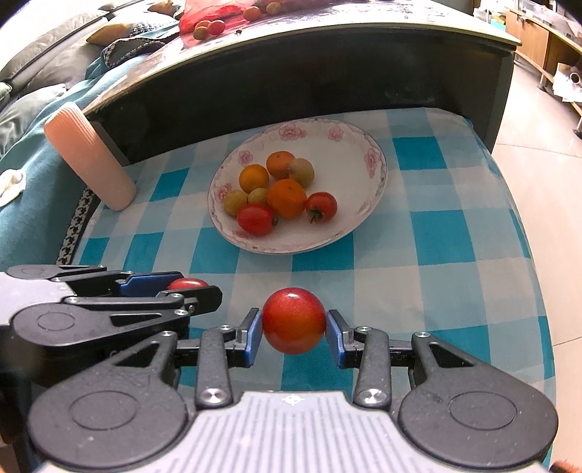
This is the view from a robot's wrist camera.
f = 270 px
- If something were placed exactly halfway between the round tomato at (257, 219) and the ribbed pink cylinder at (73, 145), would it appear to the right of the round tomato at (257, 219)?
- No.
- Suppose a robot labels objects in order along a horizontal pass, and the rounder red tomato at (294, 316) gets an earlier label than the ribbed pink cylinder at (73, 145). Did it start at the right or left?
- Right.
- In a depth map where nearer surfaces are rendered brighter, which of the round tomato at (257, 219) or the rounder red tomato at (294, 316) would appear brighter?
- The rounder red tomato.
